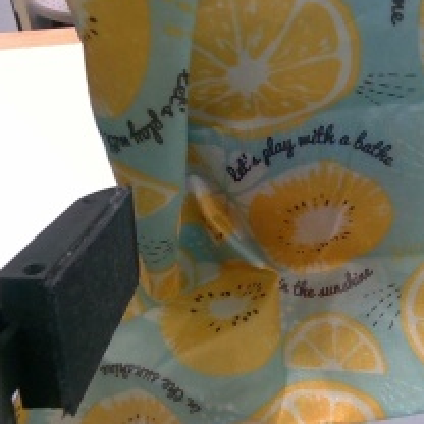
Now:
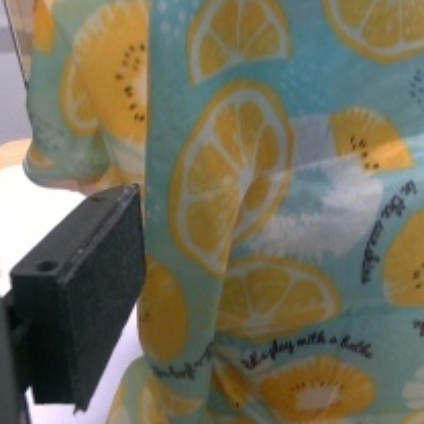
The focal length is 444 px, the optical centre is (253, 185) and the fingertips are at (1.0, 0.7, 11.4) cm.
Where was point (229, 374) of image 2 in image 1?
[211, 195]
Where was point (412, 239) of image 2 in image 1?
out of view
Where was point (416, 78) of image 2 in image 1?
out of view
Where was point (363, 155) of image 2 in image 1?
out of view
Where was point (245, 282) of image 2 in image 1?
[233, 1]
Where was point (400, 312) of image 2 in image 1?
out of view
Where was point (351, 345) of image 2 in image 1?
[367, 146]
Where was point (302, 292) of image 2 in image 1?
[311, 26]
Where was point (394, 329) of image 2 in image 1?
out of view
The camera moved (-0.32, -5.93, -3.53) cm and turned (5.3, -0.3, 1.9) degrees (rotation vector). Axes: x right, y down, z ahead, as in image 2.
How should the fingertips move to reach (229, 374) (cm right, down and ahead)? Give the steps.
Same point in image 1: (211, 195)
Lens distortion: small
With the camera's turn undone = (211, 195) rotated by (-5.3, 0.3, -1.9) degrees = (214, 238)
Shift in y = 238 - 374 = -136 px
Pixels from centre = 238 - 185 = 53 px
Depth = (focal length * move down - pixels from centre * move ahead) / shift = (444 * (-5.93) - 53 * (-3.53)) / (-136) = (-2632.92 - (-187.09)) / (-136) = -2445.83 / (-136) = 18.0 cm
Right of the camera = (x - centre x) * depth / focal length = (229 - 253) * 18.0 / 444 = -1.0 cm
Down from the camera = (y - centre y) * depth / focal length = (374 - 185) * 18.0 / 444 = 7.7 cm
Offset = (right, down, depth) - fingertips = (-1.0, 7.7, 18.0) - (1.0, 0.7, 11.4) = (-2.0, 7.0, 6.6) cm
Would closing now pinch that exact spot? no
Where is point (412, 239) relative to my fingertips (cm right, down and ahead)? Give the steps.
Same point in image 1: out of view, so can't triangulate
Depth by eye ~ 13.7 cm
Right of the camera = (x - centre x) * depth / focal length = (412 - 253) * 13.7 / 444 = 4.9 cm
Down from the camera = (y - centre y) * depth / focal length = (239 - 185) * 13.7 / 444 = 1.7 cm
Offset = (right, down, depth) - fingertips = (4.9, 1.7, 13.7) - (1.0, 0.7, 11.4) = (3.9, 1.0, 2.3) cm
Would closing now pinch that exact spot? no
